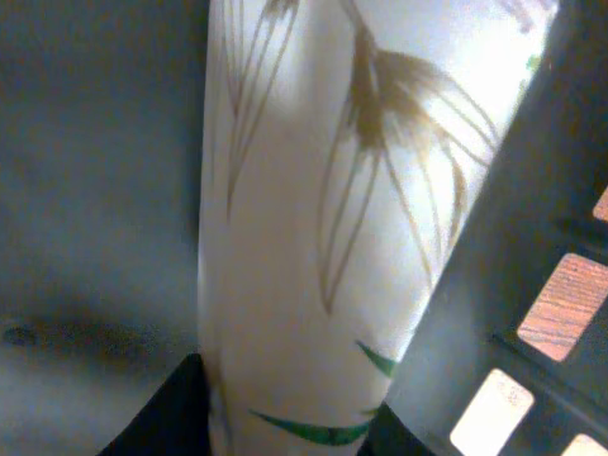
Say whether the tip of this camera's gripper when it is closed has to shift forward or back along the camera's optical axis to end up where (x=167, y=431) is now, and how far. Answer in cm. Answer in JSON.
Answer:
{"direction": "back", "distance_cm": 3.1}

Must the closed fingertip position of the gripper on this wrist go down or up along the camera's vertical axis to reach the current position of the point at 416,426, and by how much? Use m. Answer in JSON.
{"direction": "down", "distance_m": 0.023}

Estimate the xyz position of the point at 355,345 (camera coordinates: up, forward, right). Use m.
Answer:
(-0.022, 0.078, 0.009)

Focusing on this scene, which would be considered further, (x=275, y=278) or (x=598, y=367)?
(x=598, y=367)

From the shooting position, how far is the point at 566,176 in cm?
11.0

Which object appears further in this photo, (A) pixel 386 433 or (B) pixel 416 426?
(B) pixel 416 426

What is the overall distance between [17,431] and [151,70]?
84 millimetres

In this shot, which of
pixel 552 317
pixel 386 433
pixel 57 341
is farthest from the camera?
pixel 552 317

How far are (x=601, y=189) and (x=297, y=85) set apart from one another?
8.2cm

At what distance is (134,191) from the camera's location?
0.078 metres

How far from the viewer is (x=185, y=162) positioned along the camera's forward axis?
8.1cm

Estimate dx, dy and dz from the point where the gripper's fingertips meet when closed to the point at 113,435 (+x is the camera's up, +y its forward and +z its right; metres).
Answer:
(-0.017, 0.001, -0.037)

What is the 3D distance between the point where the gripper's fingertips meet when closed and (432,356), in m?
0.052

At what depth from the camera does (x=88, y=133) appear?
0.241ft

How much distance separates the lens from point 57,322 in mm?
83

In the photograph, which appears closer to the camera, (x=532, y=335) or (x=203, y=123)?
(x=203, y=123)

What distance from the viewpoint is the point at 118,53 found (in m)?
0.071

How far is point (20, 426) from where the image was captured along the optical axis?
87 mm

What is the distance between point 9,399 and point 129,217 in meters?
0.050

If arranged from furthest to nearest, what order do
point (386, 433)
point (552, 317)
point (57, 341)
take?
1. point (552, 317)
2. point (57, 341)
3. point (386, 433)

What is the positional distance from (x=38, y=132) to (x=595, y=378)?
0.128 metres

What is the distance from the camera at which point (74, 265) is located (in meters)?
0.079

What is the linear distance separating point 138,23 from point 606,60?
0.360ft

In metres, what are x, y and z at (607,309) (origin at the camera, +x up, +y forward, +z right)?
(-0.019, 0.100, 0.070)

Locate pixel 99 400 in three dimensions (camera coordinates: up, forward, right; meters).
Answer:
(-0.040, 0.091, -0.047)

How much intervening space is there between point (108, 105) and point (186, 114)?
1.4 cm

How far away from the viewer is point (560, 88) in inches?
4.26
